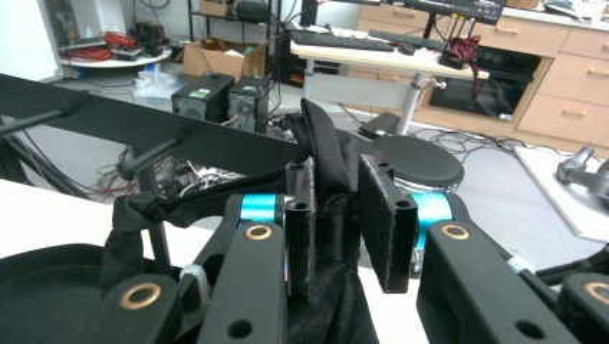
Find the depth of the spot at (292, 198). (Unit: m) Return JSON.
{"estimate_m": 0.083}
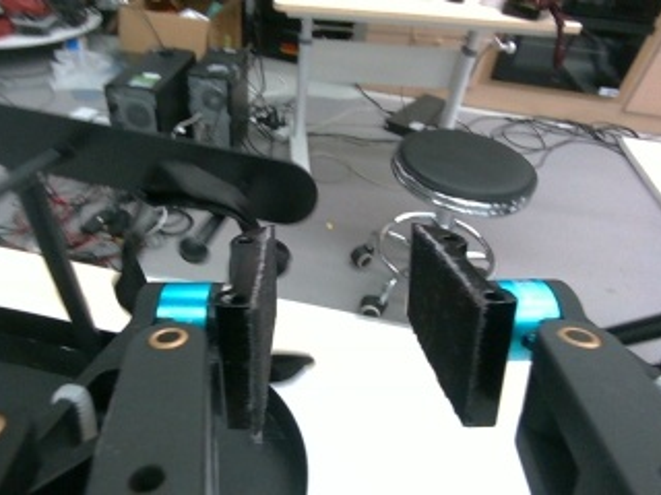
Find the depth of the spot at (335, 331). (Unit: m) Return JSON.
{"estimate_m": 0.337}
